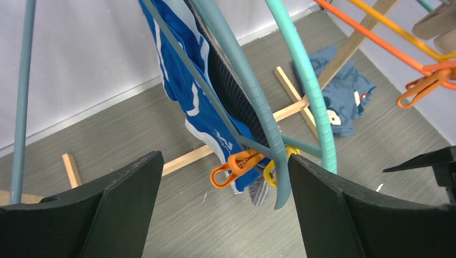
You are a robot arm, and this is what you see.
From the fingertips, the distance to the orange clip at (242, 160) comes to 5.4 centimetres.
